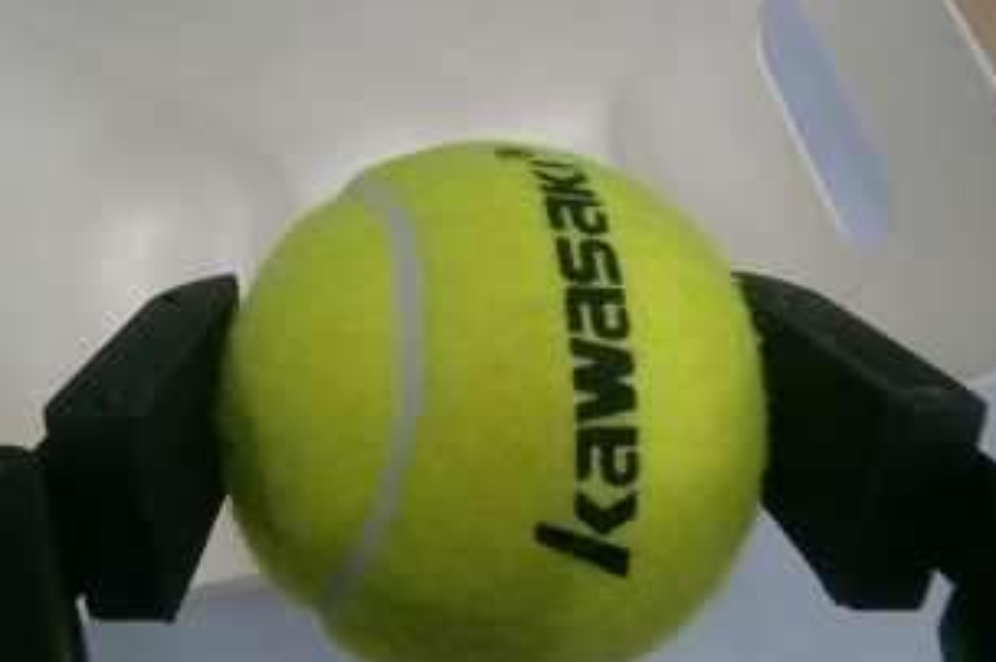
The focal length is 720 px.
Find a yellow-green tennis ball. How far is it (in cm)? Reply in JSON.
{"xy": [496, 421], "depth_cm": 7.0}
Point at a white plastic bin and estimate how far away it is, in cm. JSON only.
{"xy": [162, 126], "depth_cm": 27.3}
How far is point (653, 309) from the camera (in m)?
0.074
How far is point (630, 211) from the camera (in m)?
0.081
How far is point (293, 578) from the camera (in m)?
0.083
